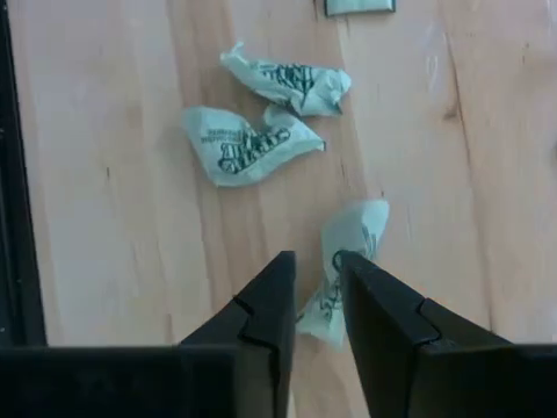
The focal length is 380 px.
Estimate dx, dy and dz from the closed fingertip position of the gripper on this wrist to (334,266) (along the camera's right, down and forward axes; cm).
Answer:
(0.8, 0.4, 3.5)

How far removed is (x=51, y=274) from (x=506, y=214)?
0.620 feet

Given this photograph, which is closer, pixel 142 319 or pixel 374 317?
pixel 374 317

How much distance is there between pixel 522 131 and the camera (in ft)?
0.497

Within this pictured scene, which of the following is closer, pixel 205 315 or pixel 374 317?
pixel 374 317

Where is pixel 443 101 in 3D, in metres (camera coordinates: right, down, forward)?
(0.069, -0.045, 0.154)

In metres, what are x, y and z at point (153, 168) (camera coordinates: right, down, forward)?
(-0.052, -0.017, 0.160)

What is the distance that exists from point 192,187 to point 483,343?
12.4cm

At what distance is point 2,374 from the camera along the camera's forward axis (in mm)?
34

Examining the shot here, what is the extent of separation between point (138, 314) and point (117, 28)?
0.122 meters

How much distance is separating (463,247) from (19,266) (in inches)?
7.24

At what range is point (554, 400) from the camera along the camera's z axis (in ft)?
0.116

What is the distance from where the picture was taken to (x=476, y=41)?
15.5cm

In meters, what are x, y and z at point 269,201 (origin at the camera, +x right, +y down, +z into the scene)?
(-0.003, -0.003, 0.156)

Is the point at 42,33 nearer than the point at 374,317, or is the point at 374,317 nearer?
the point at 374,317

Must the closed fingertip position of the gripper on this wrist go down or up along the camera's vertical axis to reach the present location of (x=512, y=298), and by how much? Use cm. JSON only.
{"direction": "down", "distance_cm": 1.8}

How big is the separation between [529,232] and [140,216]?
0.159m

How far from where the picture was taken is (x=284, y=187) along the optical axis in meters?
0.156

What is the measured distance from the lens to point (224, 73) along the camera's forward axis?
0.160 meters

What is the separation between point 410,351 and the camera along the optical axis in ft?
0.207

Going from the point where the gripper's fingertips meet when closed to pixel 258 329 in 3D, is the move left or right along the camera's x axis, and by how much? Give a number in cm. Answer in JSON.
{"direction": "left", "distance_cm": 1.7}

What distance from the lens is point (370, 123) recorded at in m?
0.155

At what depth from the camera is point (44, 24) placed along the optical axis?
16.7 cm

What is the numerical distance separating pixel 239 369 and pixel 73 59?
0.574 feet

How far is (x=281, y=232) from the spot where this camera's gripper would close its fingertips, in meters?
0.048
